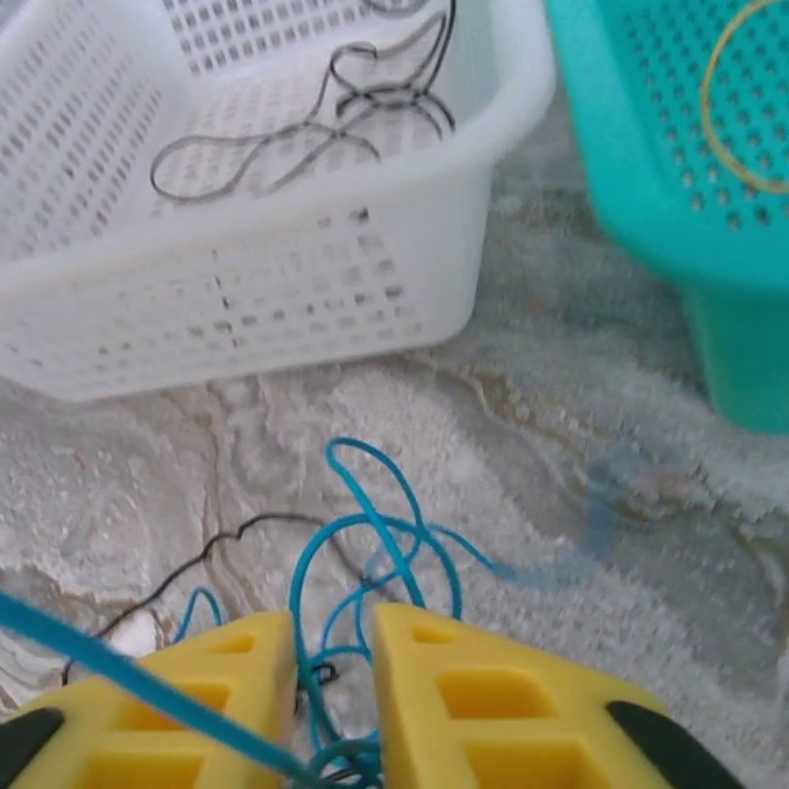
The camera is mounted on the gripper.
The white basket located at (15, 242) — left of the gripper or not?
Yes
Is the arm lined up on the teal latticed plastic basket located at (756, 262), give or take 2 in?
No
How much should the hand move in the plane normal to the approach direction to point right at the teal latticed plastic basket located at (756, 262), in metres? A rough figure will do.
0.07 to the right, then 0.05 up
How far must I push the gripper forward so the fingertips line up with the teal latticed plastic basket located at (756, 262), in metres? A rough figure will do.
0.03
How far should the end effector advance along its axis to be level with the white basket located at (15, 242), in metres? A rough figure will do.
0.24
